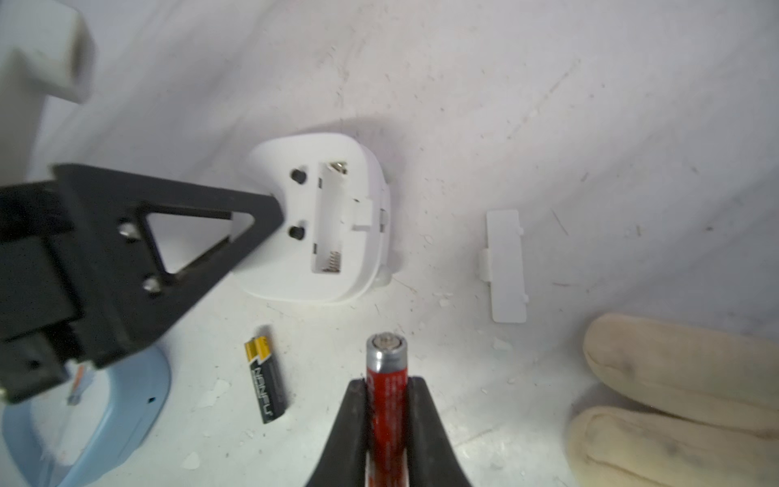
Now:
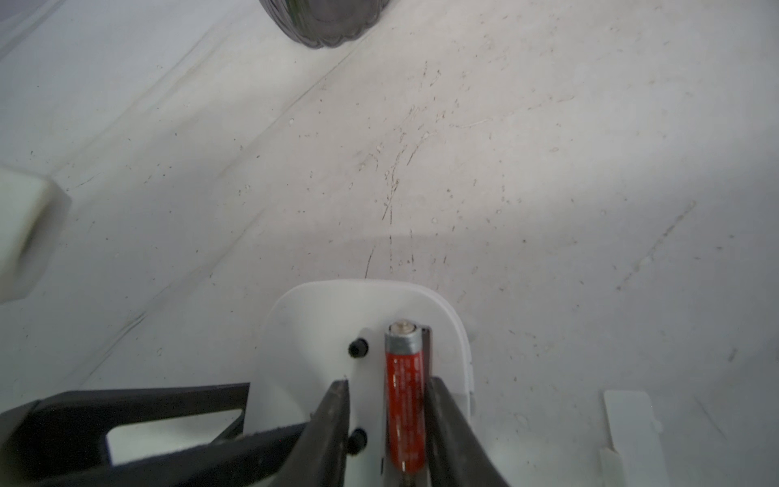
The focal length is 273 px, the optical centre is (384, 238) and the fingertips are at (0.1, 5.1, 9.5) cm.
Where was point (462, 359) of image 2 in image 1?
[373, 183]
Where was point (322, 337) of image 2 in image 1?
[276, 175]
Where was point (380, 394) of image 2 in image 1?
[314, 206]
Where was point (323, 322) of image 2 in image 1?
[280, 162]
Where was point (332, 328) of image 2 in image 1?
[283, 168]
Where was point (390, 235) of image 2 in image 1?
[341, 117]
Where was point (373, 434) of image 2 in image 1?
[309, 230]
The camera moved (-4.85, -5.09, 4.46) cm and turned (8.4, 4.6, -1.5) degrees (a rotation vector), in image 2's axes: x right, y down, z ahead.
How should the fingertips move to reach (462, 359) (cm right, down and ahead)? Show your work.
Same point in image 1: (373, 183)
Lens distortion: small, but non-square pixels can throw off triangulation
Estimated depth ≈ 10.0 cm
Right of the camera ≈ 2.9 cm
Down from the camera ≈ 4.1 cm
From the fingertips = (right, down, depth) − fingertips = (2.9, 4.1, 10.0) − (0.1, 5.1, 9.5) = (2.8, -1.0, 0.5) cm
Between the fingers? maybe
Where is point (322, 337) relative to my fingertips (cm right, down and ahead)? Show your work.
Same point in image 1: (276, 175)
Lens distortion: small, but non-square pixels can throw off triangulation
Estimated depth ≈ 11.2 cm
Right of the camera ≈ -2.5 cm
Down from the camera ≈ 3.8 cm
From the fingertips = (right, down, depth) − fingertips = (-2.5, 3.8, 11.2) − (0.1, 5.1, 9.5) = (-2.6, -1.3, 1.7) cm
Between the fingers? no
